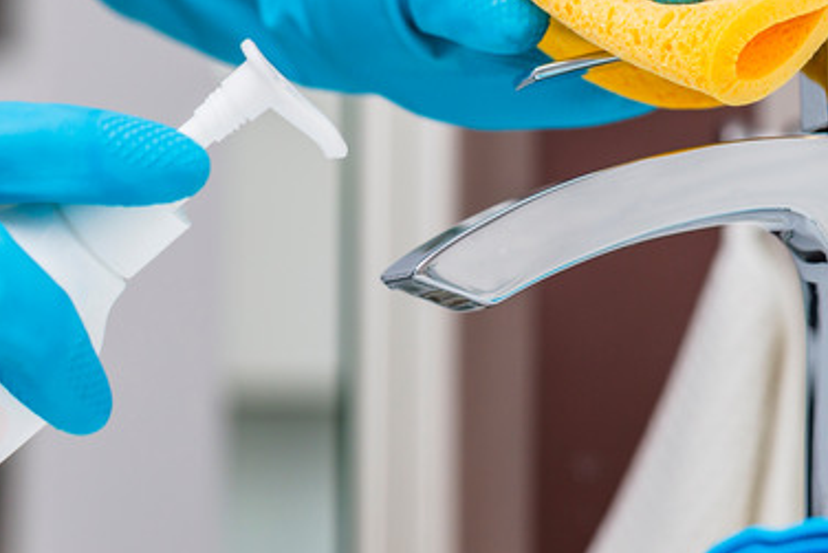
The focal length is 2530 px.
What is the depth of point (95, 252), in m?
0.660
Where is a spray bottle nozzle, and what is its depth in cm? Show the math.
Location: (256, 102)
Edges: (208, 98), (340, 133)
Apparent size = sqrt((340 - 208)**2 + (133 - 98)**2) = 137 px
Physical size ~ 3.7 cm
Depth = focal length * physical size / apparent size = 2530 * 3.7 / 137 = 68.3 cm
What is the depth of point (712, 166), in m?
0.666
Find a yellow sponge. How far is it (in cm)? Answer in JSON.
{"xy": [637, 25], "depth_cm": 66.2}
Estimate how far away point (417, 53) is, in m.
0.806
